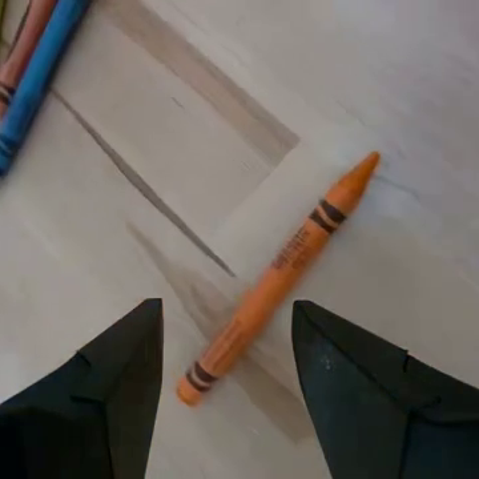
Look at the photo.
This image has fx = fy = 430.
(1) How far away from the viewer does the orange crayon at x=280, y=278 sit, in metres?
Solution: 0.125 metres
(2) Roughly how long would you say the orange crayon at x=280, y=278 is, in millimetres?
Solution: 92 millimetres
